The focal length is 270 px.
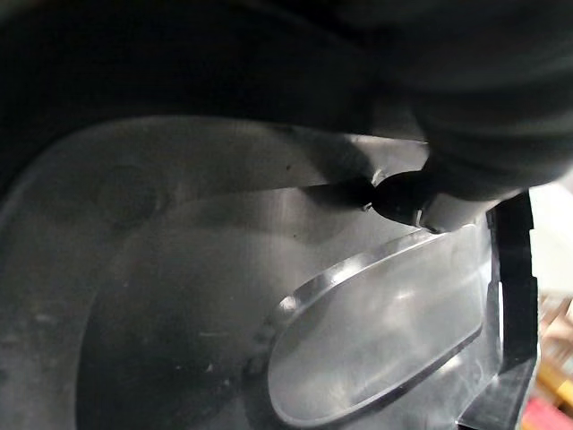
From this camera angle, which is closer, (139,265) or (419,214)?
(139,265)

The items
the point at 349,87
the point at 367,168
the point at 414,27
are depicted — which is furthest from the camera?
the point at 367,168

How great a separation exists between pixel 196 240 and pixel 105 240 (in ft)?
0.062

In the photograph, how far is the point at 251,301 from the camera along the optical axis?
0.263 feet

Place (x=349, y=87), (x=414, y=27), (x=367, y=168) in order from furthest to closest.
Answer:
(x=367, y=168)
(x=349, y=87)
(x=414, y=27)

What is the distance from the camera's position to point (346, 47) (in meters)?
0.061

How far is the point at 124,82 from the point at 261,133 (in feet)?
0.099

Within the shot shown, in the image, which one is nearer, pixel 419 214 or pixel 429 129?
pixel 429 129

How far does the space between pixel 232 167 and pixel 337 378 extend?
0.089m

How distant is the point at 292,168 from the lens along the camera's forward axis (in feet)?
0.255

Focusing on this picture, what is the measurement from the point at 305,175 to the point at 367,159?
2.5 centimetres

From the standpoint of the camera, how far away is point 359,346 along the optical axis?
0.365ft

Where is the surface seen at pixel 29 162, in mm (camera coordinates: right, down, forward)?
(-44, -10, 45)

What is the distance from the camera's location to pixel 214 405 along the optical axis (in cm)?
7.6

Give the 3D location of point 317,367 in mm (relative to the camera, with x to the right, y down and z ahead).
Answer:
(8, 52, 98)

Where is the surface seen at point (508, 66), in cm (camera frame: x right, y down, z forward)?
(3.5, -2.6, 4.5)

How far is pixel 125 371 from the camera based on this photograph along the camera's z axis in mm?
62

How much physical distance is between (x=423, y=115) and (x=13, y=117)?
0.248 ft

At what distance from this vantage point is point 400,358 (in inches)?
5.12

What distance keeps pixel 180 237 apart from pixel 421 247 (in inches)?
4.20

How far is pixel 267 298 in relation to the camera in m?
0.083

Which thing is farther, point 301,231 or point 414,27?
point 301,231

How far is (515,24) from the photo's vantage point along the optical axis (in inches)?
1.51
